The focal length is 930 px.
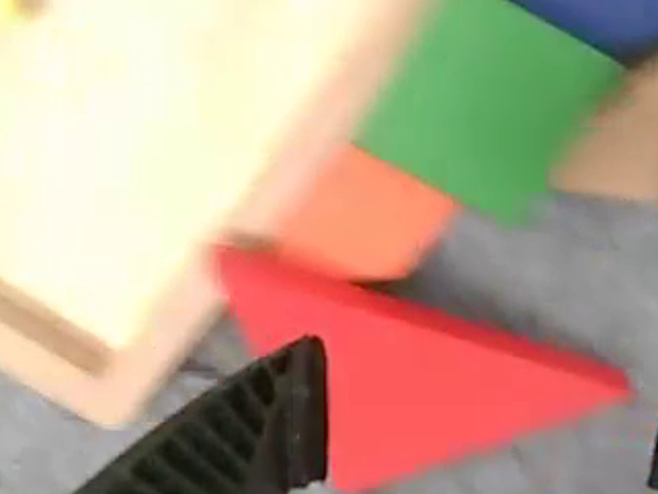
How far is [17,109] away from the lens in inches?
7.49

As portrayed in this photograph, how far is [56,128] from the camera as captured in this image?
19.1 centimetres

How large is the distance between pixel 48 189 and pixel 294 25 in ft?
0.20

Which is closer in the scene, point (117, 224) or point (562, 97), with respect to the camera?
point (562, 97)

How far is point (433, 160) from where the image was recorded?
174mm

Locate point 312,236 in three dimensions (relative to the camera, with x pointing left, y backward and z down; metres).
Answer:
(0.003, -0.188, -0.002)

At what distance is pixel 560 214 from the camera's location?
0.19m

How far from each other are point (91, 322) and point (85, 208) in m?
0.03

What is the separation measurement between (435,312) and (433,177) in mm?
33

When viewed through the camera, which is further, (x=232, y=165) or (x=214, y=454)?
(x=232, y=165)

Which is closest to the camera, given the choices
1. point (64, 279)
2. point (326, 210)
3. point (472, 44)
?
point (472, 44)

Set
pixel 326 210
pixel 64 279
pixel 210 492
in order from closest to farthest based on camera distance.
pixel 210 492 < pixel 326 210 < pixel 64 279

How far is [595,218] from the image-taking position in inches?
7.58

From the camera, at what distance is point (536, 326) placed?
0.662ft

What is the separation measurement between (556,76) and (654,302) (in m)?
0.06

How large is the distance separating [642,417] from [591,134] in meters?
0.07

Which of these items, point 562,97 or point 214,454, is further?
point 562,97

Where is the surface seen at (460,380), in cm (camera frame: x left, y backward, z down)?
(-2.8, -19.5, 2.8)

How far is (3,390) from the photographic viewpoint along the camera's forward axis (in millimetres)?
214

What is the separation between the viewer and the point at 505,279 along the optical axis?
198 mm

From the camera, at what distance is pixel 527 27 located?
16.3cm

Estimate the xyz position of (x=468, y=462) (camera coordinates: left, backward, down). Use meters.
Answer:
(-0.032, -0.214, 0.049)

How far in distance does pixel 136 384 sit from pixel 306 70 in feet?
0.25
